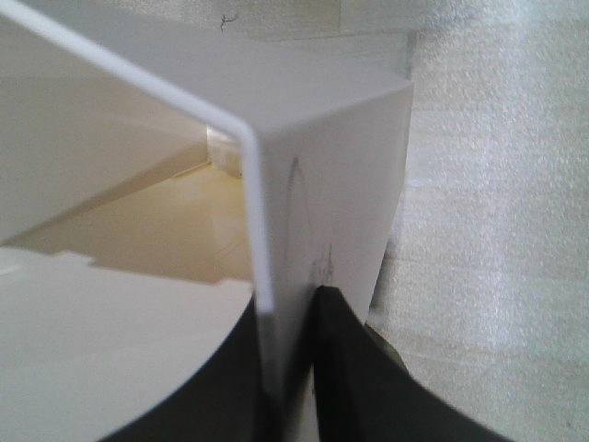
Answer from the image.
How far apart, point to point, are the spot at (8, 209) and the thin white wall near (276, 249)? Use m.
=> The estimated distance from the thin white wall near (276, 249) to the spot at (8, 209) is 0.396 metres.
Tell me the distance from the viewpoint to the spot at (124, 186). Use m.
=> The spot at (124, 186) has a depth from the camera of 0.458 metres.
Relative to the camera, is the spot at (474, 220) farther off than the thin white wall near (276, 249)? Return a boolean.
=> true
From where this photo was taken, how far away is the spot at (346, 133)? Use m.
=> The distance between the camera and the spot at (346, 133) comes out to 0.132 metres.
